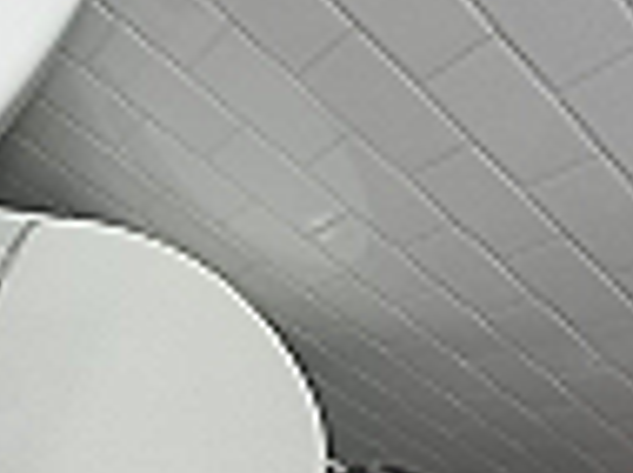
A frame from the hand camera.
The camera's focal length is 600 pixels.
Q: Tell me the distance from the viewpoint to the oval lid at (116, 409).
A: 58.1 cm
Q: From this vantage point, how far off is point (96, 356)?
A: 59.0 cm
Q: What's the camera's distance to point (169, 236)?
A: 77.2 cm
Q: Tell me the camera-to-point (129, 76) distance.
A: 59.3 cm
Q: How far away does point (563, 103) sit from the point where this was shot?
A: 53.0 cm
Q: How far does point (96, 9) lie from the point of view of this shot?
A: 54.2 cm
